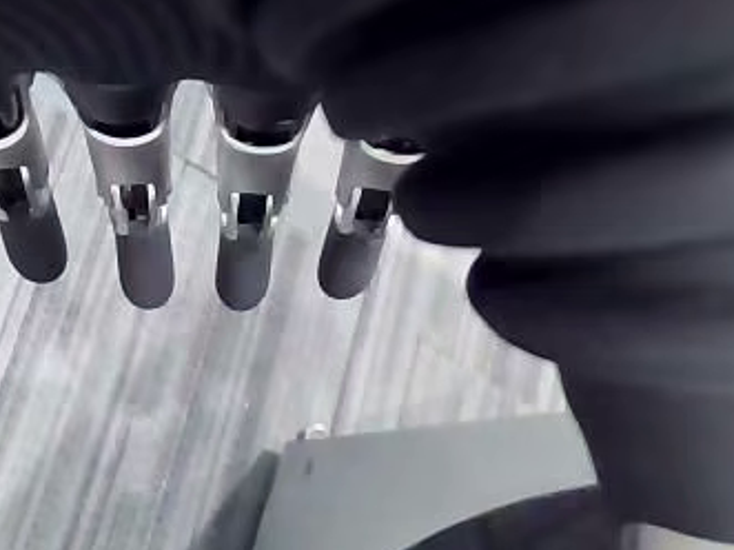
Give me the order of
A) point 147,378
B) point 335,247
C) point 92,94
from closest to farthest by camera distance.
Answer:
1. point 92,94
2. point 335,247
3. point 147,378

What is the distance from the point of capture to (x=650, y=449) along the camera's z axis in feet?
0.218

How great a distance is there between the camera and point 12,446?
0.548m

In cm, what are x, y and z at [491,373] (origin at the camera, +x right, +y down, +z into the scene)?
(16.7, 13.6, 93.0)

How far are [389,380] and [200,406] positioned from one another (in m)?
0.253

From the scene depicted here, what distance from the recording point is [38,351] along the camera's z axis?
58.2 cm

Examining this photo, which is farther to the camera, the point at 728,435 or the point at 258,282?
the point at 258,282

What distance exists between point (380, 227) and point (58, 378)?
522 mm

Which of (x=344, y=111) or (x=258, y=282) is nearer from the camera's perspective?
(x=344, y=111)

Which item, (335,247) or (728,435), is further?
(335,247)

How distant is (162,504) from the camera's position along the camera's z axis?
614 millimetres

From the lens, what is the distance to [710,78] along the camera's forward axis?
0.163 ft

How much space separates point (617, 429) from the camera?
67 millimetres

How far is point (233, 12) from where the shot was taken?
0.065 metres

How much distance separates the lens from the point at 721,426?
0.061 m

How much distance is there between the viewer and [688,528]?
0.306 ft

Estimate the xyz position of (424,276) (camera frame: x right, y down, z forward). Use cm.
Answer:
(7.2, 0.5, 89.5)

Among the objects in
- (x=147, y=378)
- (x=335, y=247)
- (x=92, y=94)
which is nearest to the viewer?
(x=92, y=94)

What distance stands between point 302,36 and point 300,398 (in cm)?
69.9

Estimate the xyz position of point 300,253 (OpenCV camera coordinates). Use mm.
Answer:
(-78, -23, 783)

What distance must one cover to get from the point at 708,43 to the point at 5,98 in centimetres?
10.9

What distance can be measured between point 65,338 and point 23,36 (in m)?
0.584

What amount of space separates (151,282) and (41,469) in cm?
45.5
